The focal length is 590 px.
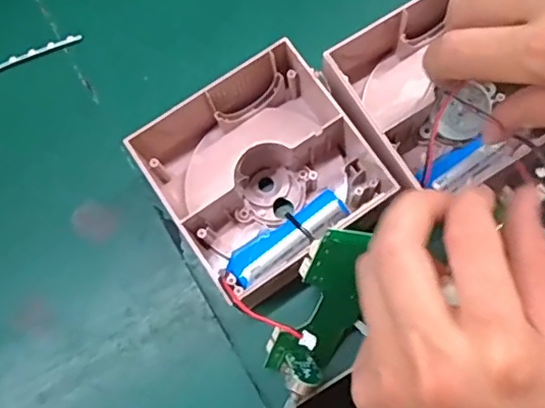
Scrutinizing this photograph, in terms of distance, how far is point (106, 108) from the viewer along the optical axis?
13.97 inches

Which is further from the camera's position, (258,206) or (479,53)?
(258,206)

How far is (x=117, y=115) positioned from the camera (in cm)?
35.3

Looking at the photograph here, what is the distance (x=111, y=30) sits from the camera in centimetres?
36.5

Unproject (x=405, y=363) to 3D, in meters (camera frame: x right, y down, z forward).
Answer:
(0.048, 0.058, 0.212)

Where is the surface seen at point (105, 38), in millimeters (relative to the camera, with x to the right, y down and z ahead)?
(-102, -102, 364)

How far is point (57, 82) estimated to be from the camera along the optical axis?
357 mm

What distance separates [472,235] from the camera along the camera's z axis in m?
0.215

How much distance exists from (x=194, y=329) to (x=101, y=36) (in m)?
0.187

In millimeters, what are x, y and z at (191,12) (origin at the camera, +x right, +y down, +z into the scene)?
(-51, -120, 368)

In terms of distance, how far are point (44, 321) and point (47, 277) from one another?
24mm

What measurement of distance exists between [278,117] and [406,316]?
0.159m

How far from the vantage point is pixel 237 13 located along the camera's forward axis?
366 mm

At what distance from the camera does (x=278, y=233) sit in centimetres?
30.6

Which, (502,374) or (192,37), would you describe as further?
(192,37)

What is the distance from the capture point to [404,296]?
0.212 metres

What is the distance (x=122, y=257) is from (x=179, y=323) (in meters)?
0.049

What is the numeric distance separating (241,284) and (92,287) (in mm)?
91

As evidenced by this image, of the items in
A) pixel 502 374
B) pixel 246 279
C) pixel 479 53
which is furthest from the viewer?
pixel 246 279

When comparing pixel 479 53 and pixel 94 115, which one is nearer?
pixel 479 53

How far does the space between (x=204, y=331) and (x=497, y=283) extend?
0.170m

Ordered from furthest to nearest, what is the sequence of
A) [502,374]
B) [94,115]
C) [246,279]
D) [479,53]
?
[94,115] → [246,279] → [479,53] → [502,374]

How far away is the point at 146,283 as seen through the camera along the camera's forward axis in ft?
1.076
